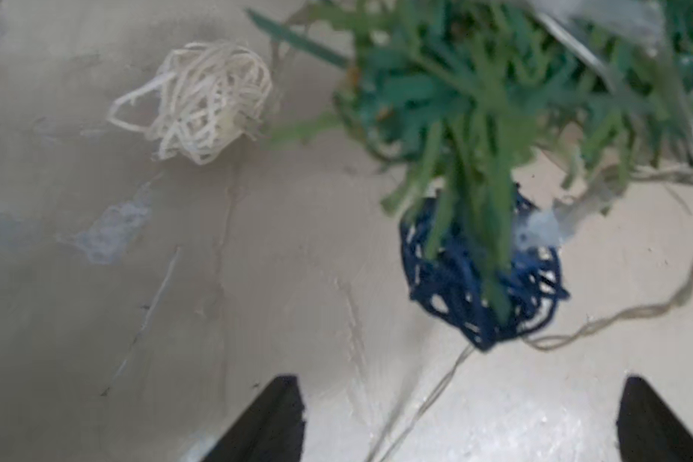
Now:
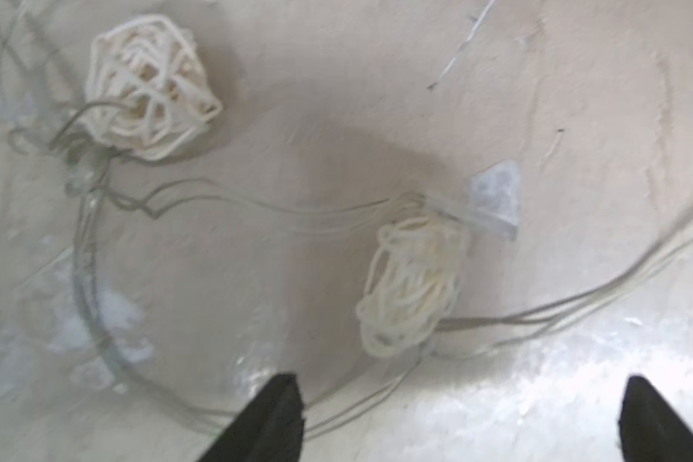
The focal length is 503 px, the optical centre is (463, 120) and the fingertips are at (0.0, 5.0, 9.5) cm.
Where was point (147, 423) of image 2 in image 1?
out of view
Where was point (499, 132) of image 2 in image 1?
[190, 411]
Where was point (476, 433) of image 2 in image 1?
out of view
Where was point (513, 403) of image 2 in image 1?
out of view
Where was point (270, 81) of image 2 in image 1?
out of view
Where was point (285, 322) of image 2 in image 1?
out of view
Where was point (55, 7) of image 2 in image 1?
out of view
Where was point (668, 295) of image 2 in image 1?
out of view
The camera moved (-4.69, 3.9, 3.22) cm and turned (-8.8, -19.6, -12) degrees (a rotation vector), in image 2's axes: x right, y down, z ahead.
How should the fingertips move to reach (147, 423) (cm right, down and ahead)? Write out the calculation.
Same point in image 1: out of view, so can't triangulate
Estimated depth ≈ 13.0 cm
Right of the camera ≈ -8.2 cm
Down from the camera ≈ 7.4 cm
Offset = (right, down, depth) − fingertips = (-8.2, 7.4, 13.0) − (0.0, 5.0, 9.5) = (-8.2, 2.4, 3.5) cm
Is that point where the fingertips would close? no
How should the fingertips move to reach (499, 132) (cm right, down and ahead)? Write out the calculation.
Same point in image 1: (190, 411)
Lens distortion: small
Corrected for the turn = (190, 411) rotated by (8.8, 19.6, 12) degrees = (357, 254)
Disparity in x = 357 − 499 = -142 px
Pixels from centre = 357 − 463 = -106 px
Depth = (focal length × move right − pixels from centre × move ahead) ÷ disparity = (503 × (-4.69) − (-106) × 3.22) ÷ (-142) = (-2359.07 − (-341.32)) ÷ (-142) = -2017.75 ÷ (-142) = 14.2 cm
Right of the camera = (x − centre x) × depth ÷ focal length = (499 − 463) × 14.2 ÷ 503 = 1.0 cm
Down from the camera = (y − centre y) × depth ÷ focal length = (132 − 120) × 14.2 ÷ 503 = 0.3 cm
Offset = (right, down, depth) − fingertips = (1.0, 0.3, 14.2) − (0.0, 5.0, 9.5) = (1.0, -4.7, 4.7) cm
Is that point where the fingertips would close? no
